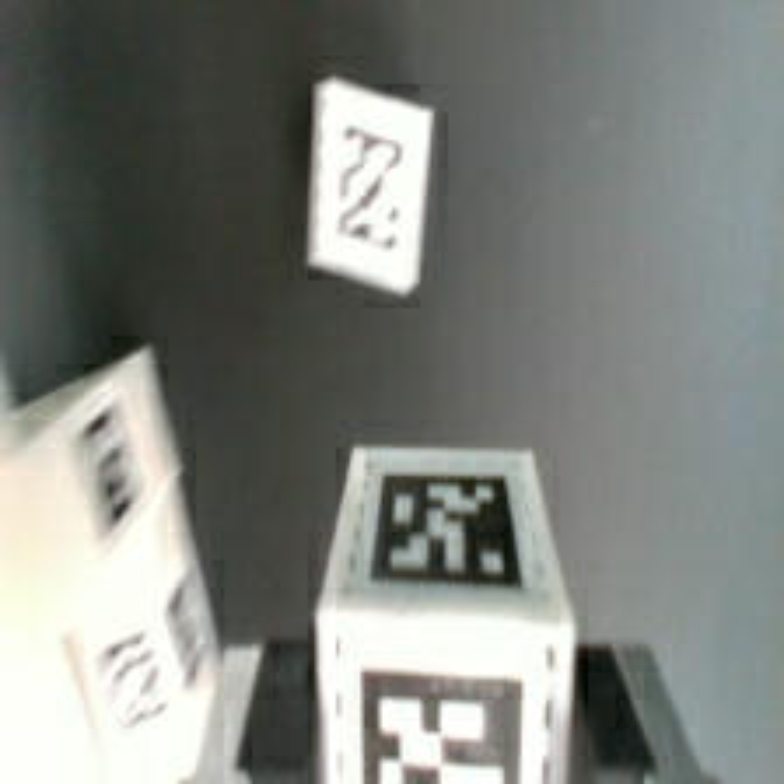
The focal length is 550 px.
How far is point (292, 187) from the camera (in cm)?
19.9
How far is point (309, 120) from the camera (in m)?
0.195
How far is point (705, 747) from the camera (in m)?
0.228
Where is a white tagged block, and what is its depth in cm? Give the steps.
Pixel: (372, 152)
Opposite edges: (312, 182), (424, 191)
Apparent size = √((424 − 312)² + (191 − 182)²) = 112 px
Real size ≈ 3.4 cm
Depth = focal length × real size / apparent size = 550 × 3.4 / 112 = 16.7 cm
